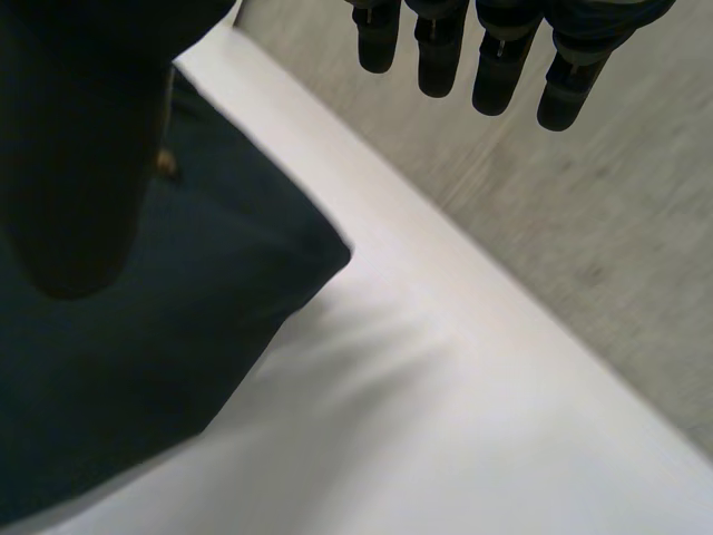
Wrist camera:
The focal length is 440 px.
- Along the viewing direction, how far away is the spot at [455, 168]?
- 62 cm
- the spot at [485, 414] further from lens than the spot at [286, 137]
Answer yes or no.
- No
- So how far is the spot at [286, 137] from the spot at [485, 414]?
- 37 cm
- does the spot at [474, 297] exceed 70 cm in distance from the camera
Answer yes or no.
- No
